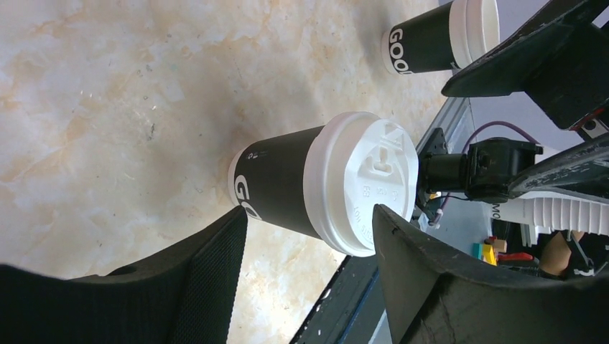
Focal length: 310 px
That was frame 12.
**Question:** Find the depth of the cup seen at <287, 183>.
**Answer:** 18.3cm.

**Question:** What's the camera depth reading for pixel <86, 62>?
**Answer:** 17.4cm.

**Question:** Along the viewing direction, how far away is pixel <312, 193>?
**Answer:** 16.4cm.

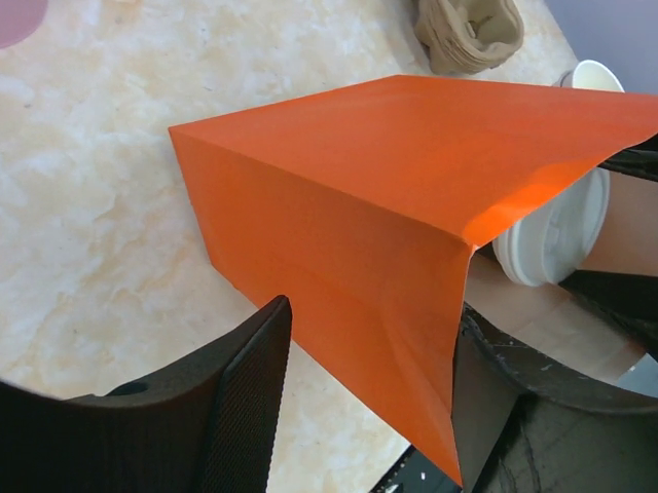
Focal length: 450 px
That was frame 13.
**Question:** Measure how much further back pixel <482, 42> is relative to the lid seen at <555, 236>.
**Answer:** 25.2cm.

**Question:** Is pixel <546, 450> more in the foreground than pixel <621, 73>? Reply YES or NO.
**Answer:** YES.

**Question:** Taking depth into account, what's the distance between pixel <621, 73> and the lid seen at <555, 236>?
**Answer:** 58.5cm.

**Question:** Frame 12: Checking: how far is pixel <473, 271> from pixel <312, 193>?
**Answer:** 10.2cm.

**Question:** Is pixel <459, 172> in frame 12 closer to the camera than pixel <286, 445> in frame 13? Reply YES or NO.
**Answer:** NO.

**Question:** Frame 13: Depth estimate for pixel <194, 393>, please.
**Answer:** 7.1cm.

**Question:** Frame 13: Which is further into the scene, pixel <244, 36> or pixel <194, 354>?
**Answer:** Pixel <244, 36>.

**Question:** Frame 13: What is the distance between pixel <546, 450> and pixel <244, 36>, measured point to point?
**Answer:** 43.1cm.

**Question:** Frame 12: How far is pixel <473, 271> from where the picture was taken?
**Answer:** 7.0cm.

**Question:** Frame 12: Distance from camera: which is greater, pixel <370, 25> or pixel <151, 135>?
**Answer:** Pixel <370, 25>.

